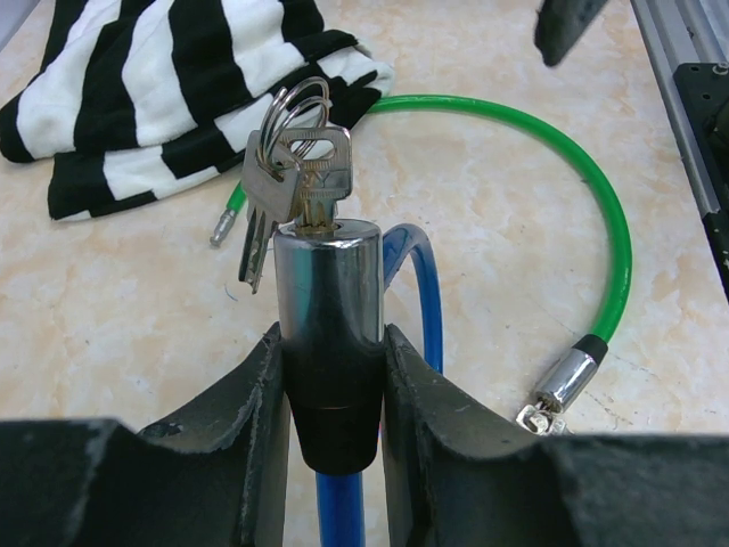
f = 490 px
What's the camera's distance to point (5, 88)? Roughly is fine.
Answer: around 50 cm
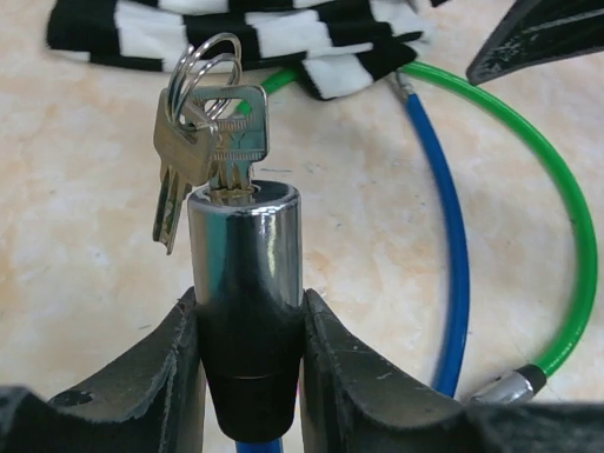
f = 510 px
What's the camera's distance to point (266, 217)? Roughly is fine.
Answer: around 10 cm
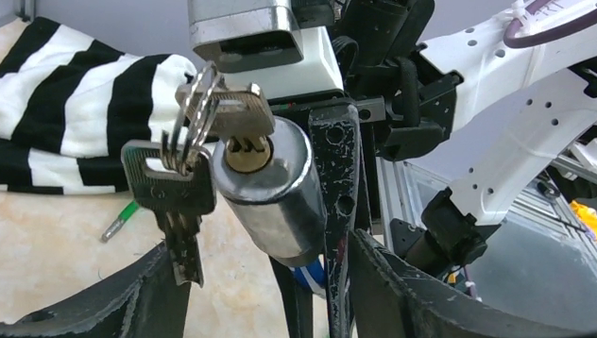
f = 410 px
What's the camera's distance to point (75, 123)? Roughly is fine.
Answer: around 51 cm
